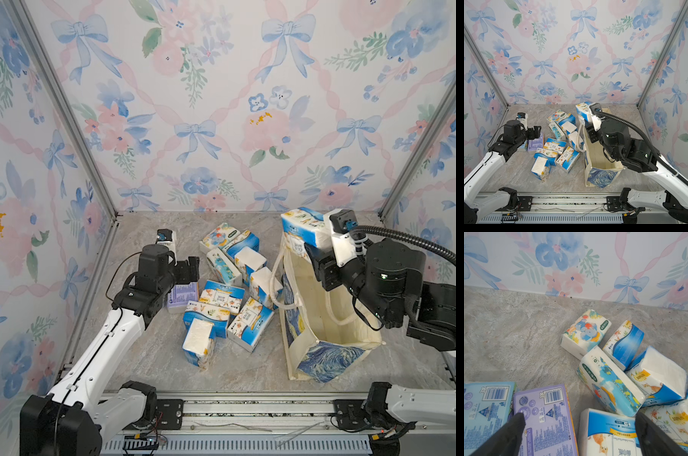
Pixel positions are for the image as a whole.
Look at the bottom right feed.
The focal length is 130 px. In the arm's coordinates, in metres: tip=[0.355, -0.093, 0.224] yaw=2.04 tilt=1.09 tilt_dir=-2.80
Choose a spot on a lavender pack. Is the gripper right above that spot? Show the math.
Lavender pack: at (544, 416)
Going straight down, the gripper lands at: (561, 429)
Gap right in the picture: about -0.030 m
Gap up in the picture: about 0.018 m
Picture right, in the arm's axes = (cos(yaw), sin(yaw)) = (cos(2.04), sin(2.04)) = (-0.452, 0.892)
Picture up, in the arm's axes = (-sin(yaw), cos(yaw)) = (-0.892, -0.452)
Move = gap right * picture right + gap up * picture up = -0.030 * (-0.452, 0.892) + 0.018 * (-0.892, -0.452) = (-0.002, -0.035) m
Target = tip + move = (0.355, -0.093) + (-0.002, -0.035) = (0.353, -0.128) m
Length of the move = sqrt((-0.002)^2 + (-0.035)^2) = 0.035 m
Lined up (within 0.02 m)? 0.035 >= 0.02, so no
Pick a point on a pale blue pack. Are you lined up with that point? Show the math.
Pale blue pack: at (475, 412)
Going straight down, the gripper lands at: (561, 429)
Gap right in the picture: about -0.140 m
Gap up in the picture: about 0.020 m
Picture right, in the arm's axes = (cos(yaw), sin(yaw)) = (cos(2.04), sin(2.04)) = (-0.452, 0.892)
Picture up, in the arm's axes = (-sin(yaw), cos(yaw)) = (-0.892, -0.452)
Move = gap right * picture right + gap up * picture up = -0.140 * (-0.452, 0.892) + 0.020 * (-0.892, -0.452) = (0.045, -0.134) m
Target = tip + move = (0.355, -0.093) + (0.045, -0.134) = (0.400, -0.227) m
Length of the move = sqrt(0.045^2 + (-0.134)^2) = 0.141 m
Lined up (within 0.02 m)? 0.141 >= 0.02, so no
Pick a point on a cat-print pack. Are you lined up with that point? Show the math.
Cat-print pack: at (609, 434)
Going straight down, the gripper lands at: (561, 429)
Gap right in the picture: about 0.084 m
Gap up in the picture: about -0.008 m
Picture right, in the arm's axes = (cos(yaw), sin(yaw)) = (cos(2.04), sin(2.04)) = (-0.452, 0.892)
Picture up, in the arm's axes = (-sin(yaw), cos(yaw)) = (-0.892, -0.452)
Move = gap right * picture right + gap up * picture up = 0.084 * (-0.452, 0.892) + (-0.008) * (-0.892, -0.452) = (-0.031, 0.079) m
Target = tip + move = (0.355, -0.093) + (-0.031, 0.079) = (0.324, -0.014) m
Length of the move = sqrt((-0.031)^2 + 0.079^2) = 0.085 m
Lined up (within 0.02 m)? 0.085 >= 0.02, so no
